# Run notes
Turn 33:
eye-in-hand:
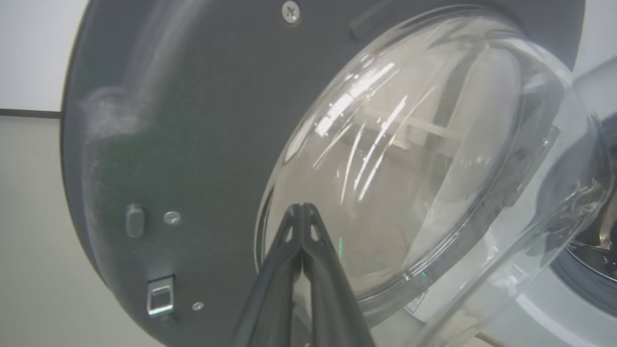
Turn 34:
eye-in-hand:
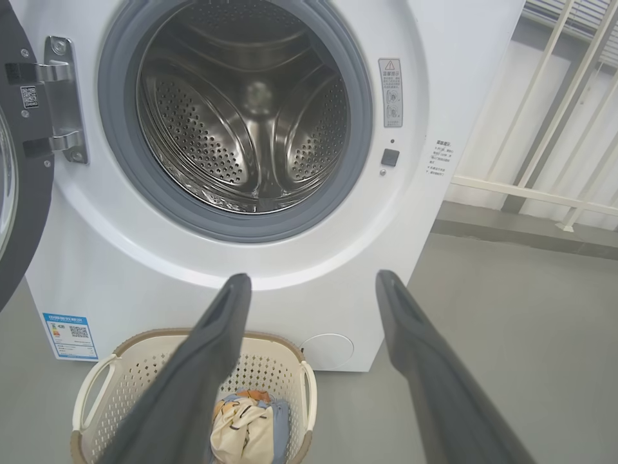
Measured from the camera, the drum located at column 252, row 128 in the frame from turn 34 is 25.8 inches away.
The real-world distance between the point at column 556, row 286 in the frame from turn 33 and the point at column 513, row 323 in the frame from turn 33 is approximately 3.9 inches.
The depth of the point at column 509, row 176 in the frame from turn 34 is 54.1 inches.
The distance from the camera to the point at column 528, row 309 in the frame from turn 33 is 14.6 inches.
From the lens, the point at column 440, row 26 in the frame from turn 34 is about 12.9 inches away.
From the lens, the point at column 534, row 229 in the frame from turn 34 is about 54.4 inches away.
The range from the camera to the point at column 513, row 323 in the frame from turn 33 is 15.4 inches.
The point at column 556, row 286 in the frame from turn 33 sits 13.6 inches from the camera.
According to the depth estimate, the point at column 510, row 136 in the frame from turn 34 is 48.2 inches from the camera.
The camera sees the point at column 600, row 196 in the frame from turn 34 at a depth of 52.9 inches.
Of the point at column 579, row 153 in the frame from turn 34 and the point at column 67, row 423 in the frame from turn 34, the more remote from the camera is the point at column 579, row 153 in the frame from turn 34.
